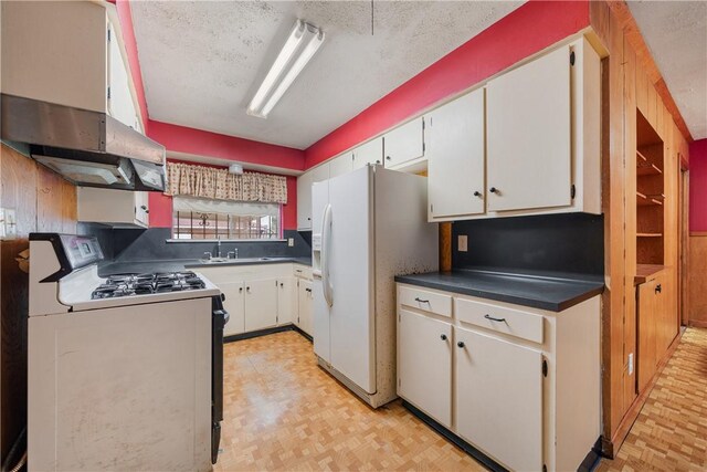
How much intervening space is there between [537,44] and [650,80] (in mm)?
1491

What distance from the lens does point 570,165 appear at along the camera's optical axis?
1.40m

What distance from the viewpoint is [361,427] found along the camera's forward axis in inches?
70.2

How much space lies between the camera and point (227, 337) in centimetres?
325

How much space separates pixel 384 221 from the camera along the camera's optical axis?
80.0 inches

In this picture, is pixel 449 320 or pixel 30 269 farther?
pixel 449 320

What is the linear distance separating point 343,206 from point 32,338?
5.66ft

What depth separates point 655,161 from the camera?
261 cm

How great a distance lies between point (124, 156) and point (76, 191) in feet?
2.94

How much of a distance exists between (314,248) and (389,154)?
1.11m

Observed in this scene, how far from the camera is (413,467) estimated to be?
147 centimetres

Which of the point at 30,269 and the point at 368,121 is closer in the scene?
the point at 30,269

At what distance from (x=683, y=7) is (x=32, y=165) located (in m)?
3.51

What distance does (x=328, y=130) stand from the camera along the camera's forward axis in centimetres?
358

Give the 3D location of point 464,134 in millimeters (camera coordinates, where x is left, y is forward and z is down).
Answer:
(-725, 1867, -664)

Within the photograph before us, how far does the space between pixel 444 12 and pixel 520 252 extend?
5.25ft

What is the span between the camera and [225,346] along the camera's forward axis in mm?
3152

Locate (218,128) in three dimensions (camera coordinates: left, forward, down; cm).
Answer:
(164, 346, -130)

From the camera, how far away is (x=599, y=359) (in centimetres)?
152

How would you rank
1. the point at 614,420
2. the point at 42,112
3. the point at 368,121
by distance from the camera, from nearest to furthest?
1. the point at 42,112
2. the point at 614,420
3. the point at 368,121

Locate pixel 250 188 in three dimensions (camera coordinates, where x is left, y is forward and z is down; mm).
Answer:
(1458, 4035, -671)

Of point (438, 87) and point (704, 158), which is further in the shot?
point (704, 158)

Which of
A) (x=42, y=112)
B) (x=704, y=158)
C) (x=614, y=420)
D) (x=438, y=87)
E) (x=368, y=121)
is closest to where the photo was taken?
(x=42, y=112)
